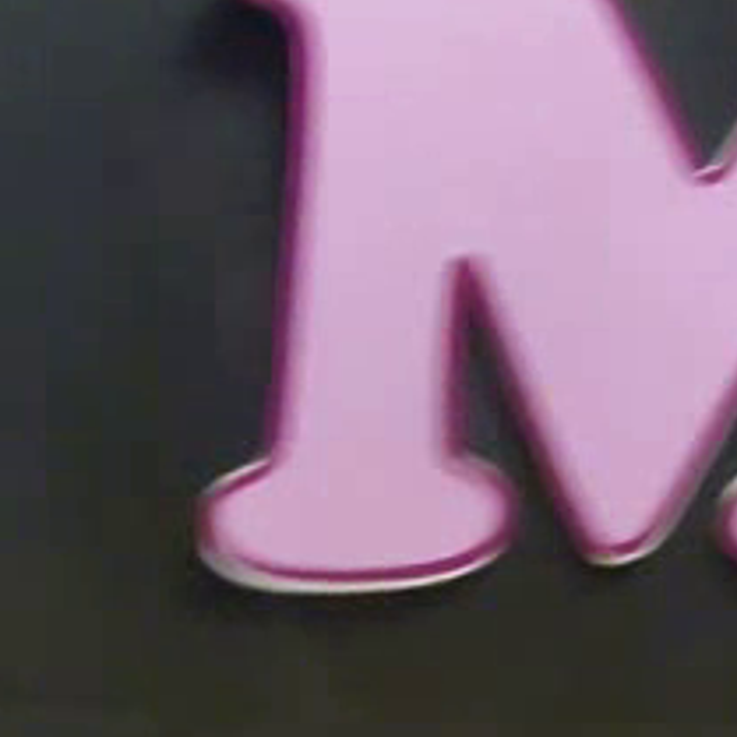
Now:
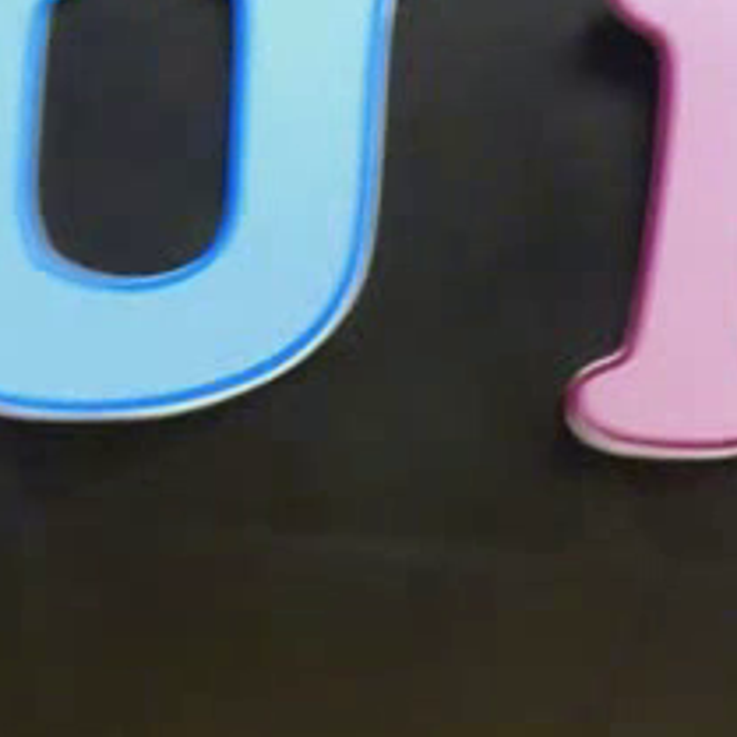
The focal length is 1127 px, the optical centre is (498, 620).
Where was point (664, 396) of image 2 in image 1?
[332, 511]
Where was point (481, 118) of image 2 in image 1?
[75, 149]
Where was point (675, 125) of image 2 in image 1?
[320, 132]
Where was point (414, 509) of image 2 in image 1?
[38, 665]
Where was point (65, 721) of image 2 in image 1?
out of view
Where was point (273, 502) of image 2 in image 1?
out of view
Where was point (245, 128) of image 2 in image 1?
out of view
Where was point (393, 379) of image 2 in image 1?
out of view
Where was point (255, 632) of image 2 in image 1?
out of view
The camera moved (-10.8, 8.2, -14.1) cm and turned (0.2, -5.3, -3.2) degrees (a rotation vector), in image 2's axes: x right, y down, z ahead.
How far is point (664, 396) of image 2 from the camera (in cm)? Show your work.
Match in image 1: (332, 511)
Lens distortion: too large to triangulate
Depth by eye ≈ 58.0 cm
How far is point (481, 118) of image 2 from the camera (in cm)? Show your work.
Match in image 1: (75, 149)
Lens distortion: too large to triangulate
Depth by eye ≈ 51.9 cm
